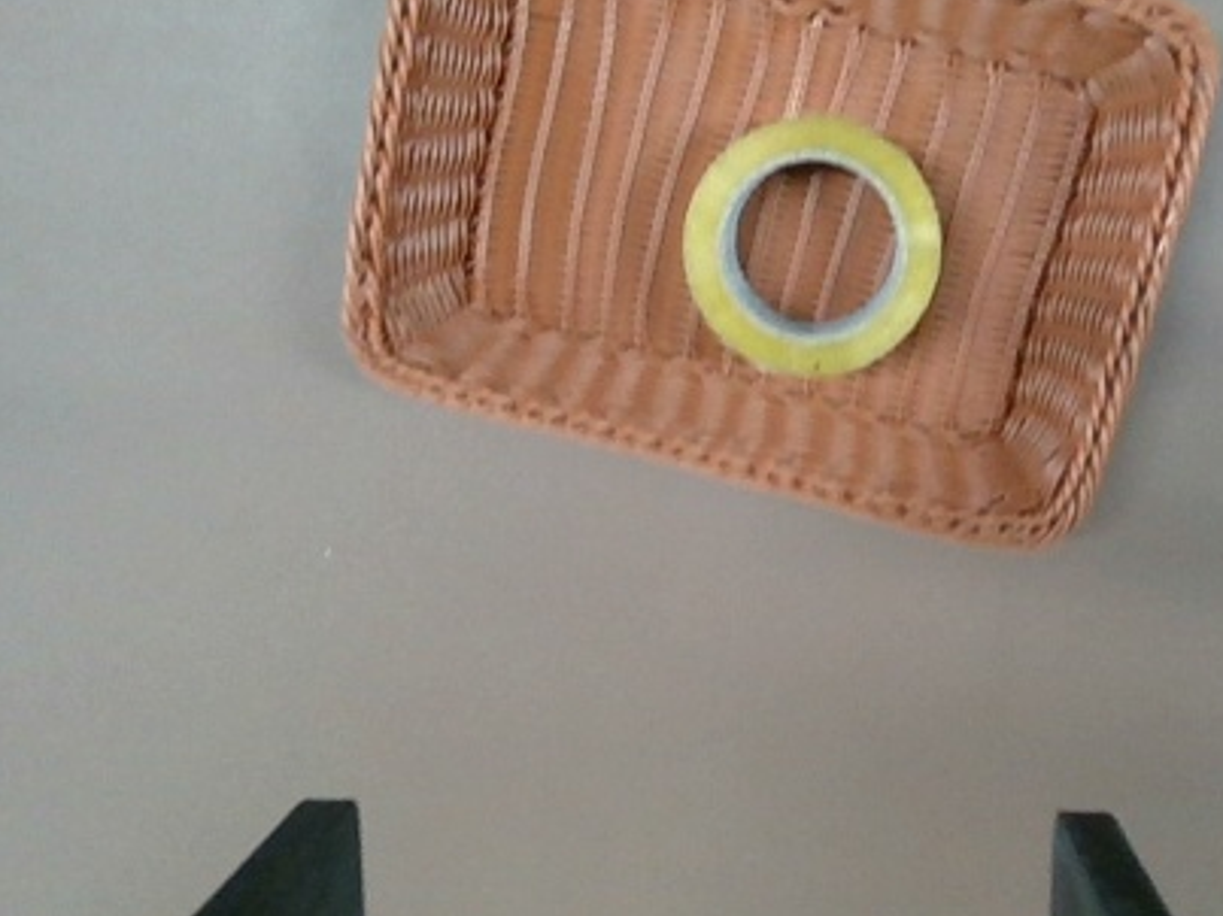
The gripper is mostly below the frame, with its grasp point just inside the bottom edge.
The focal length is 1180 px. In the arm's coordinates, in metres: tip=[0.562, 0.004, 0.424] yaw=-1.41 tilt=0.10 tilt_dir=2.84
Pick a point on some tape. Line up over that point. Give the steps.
Tape: pixel (811, 350)
Going straight down, the gripper lands at: (799, 411)
Offset right in the picture ≈ 0.006 m
Offset up in the picture ≈ 0.032 m
Picture right, in the arm's axes = (cos(yaw), sin(yaw)) = (cos(-1.41), sin(-1.41)) = (0.160, -0.987)
Picture up, in the arm's axes = (-sin(yaw), cos(yaw)) = (0.987, 0.160)
Move = offset right × picture right + offset up × picture up = 0.006 × (0.160, -0.987) + 0.032 × (0.987, 0.160) = (0.033, -0.001) m
Target = tip + move = (0.562, 0.004) + (0.033, -0.001) = (0.595, 0.003) m
Distance to move = √(0.033² + (-0.001)²) = 0.033 m
Already lined up (within 0.02 m)? 0.033 ≥ 0.02, so no
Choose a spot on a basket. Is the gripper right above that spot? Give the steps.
Basket: pixel (429, 147)
Going straight down, the gripper lands at: (799, 411)
Offset right in the picture ≈ -0.165 m
Offset up in the picture ≈ 0.127 m
Picture right, in the arm's axes = (cos(yaw), sin(yaw)) = (cos(-1.41), sin(-1.41)) = (0.160, -0.987)
Picture up, in the arm's axes = (-sin(yaw), cos(yaw)) = (0.987, 0.160)
Move = offset right × picture right + offset up × picture up = -0.165 × (0.160, -0.987) + 0.127 × (0.987, 0.160) = (0.099, 0.183) m
Target = tip + move = (0.562, 0.004) + (0.099, 0.183) = (0.661, 0.187) m
Distance to move = √(0.099² + 0.183²) = 0.208 m
Lined up (within 0.02 m)? 0.208 ≥ 0.02, so no
